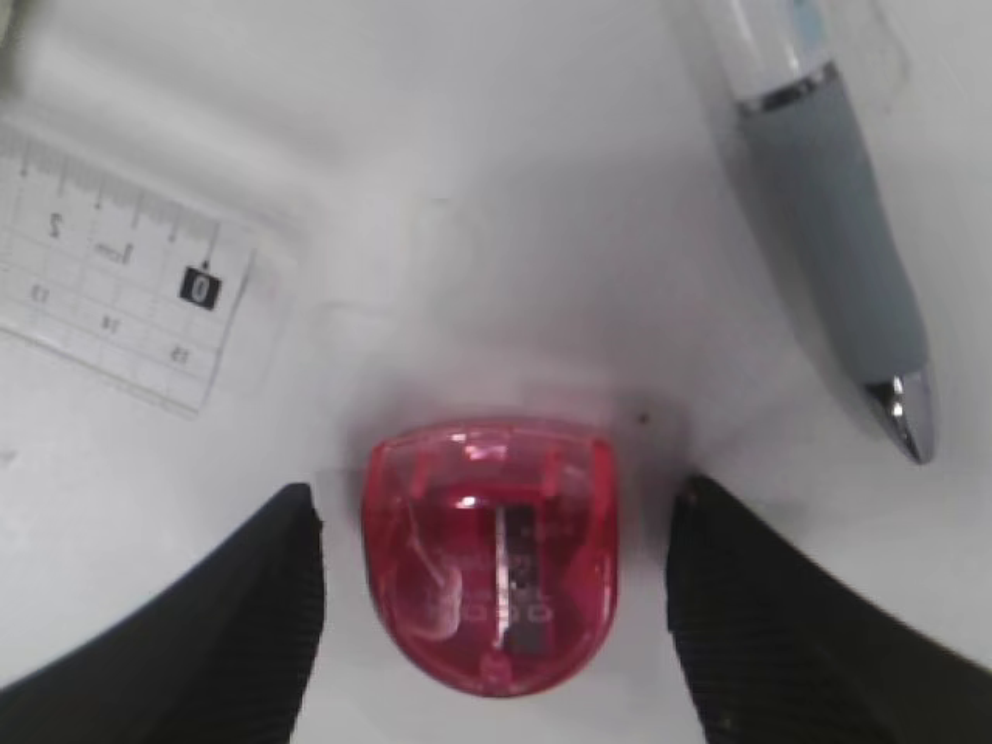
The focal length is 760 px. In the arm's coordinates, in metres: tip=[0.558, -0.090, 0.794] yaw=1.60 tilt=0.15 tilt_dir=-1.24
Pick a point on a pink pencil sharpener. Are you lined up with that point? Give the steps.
Pink pencil sharpener: pixel (492, 555)
Where the gripper would land: (491, 503)
Offset right in the picture ≈ 0.002 m
Offset up in the picture ≈ 0.001 m
Picture right, in the arm's axes = (cos(yaw), sin(yaw)) = (cos(1.60), sin(1.60)) = (-0.029, 1.000)
Picture up, in the arm's axes = (-sin(yaw), cos(yaw)) = (-1.000, -0.029)
Move = offset right × picture right + offset up × picture up = 0.002 × (-0.029, 1.000) + 0.001 × (-1.000, -0.029) = (-0.001, 0.002) m
New position = tip + move = (0.558, -0.090) + (-0.001, 0.002) = (0.557, -0.088) m
Distance to move = √((-0.001)² + 0.002²) = 0.002 m
Lined up (within 0.02 m)? 0.002 < 0.02, so yes
